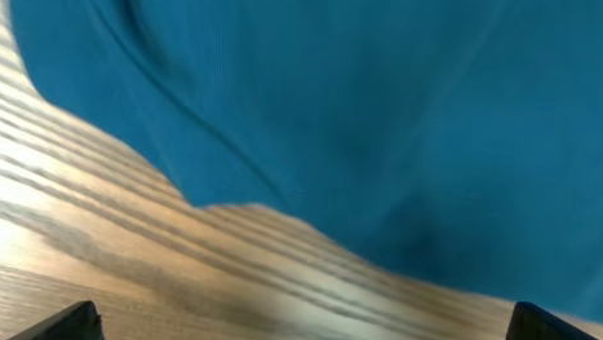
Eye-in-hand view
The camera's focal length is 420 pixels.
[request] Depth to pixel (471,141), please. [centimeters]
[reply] 24.1 centimeters.
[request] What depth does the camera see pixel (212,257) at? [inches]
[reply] 9.2 inches.
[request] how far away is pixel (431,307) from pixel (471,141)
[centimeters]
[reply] 11.9 centimeters.
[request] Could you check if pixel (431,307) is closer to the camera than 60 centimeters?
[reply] Yes.
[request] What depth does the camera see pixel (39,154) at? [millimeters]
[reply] 194 millimeters.
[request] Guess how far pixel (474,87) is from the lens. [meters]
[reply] 0.228 meters.
